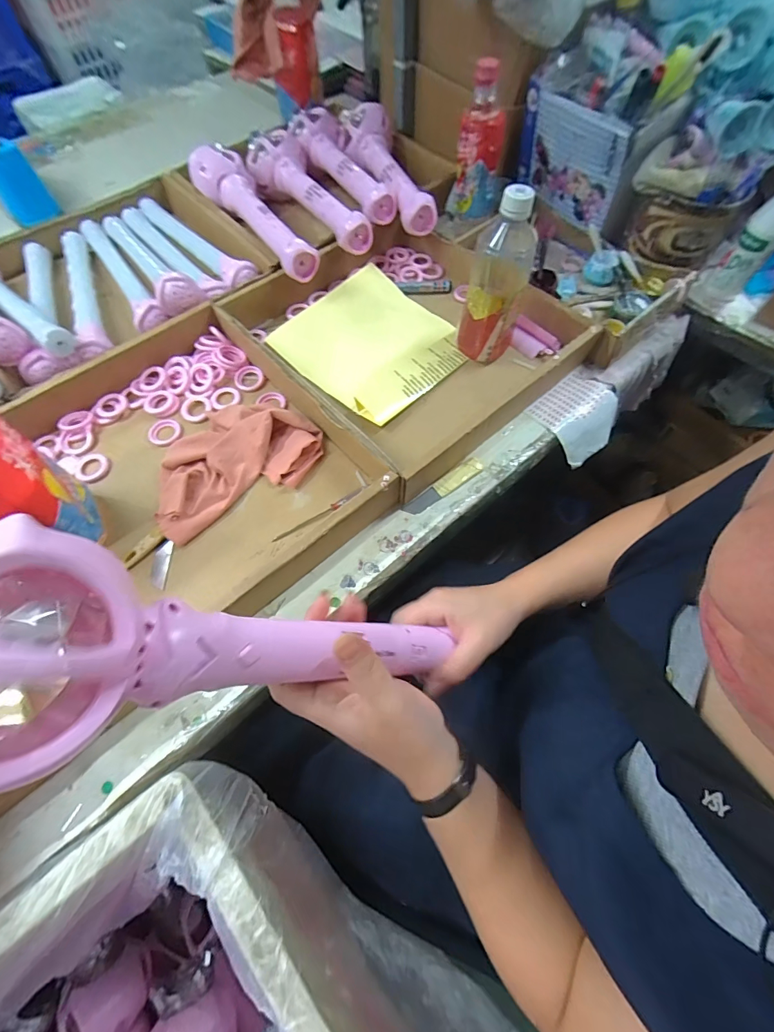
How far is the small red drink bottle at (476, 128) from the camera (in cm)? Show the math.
Edges: (495, 57), (467, 219)
Physical size ~ 23.6 cm
Apparent size = sqrt((495 - 467)**2 + (219 - 57)**2) = 164 px
Focal length ~ 410 px
Depth = focal length * physical size / apparent size = 410 * 23.6 / 164 = 59.0 cm
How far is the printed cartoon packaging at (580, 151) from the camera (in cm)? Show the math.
Edges: (603, 113), (567, 220)
Physical size ~ 16.6 cm
Apparent size = sqrt((603 - 567)**2 + (220 - 113)**2) = 113 px
Depth = focal length * physical size / apparent size = 410 * 16.6 / 113 = 60.2 cm
